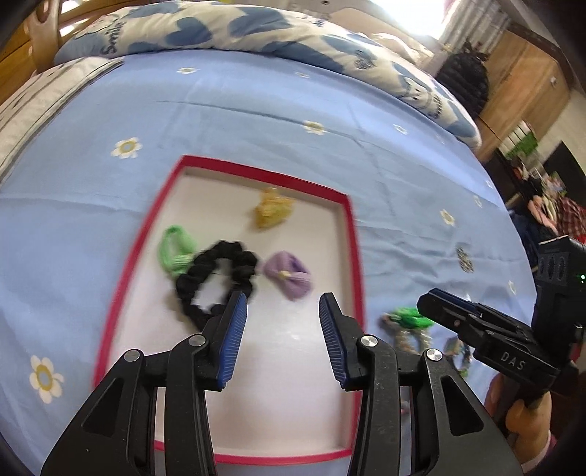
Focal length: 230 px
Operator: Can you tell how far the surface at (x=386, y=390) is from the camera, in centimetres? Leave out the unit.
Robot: 5.1
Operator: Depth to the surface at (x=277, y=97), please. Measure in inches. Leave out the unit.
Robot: 16.0
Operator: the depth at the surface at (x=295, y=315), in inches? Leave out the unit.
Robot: 7.9
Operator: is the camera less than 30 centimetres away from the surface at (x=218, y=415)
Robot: Yes.
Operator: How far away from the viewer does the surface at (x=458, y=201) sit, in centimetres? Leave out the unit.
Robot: 44.3
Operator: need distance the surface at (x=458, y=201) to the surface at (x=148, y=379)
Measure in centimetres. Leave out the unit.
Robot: 64.6
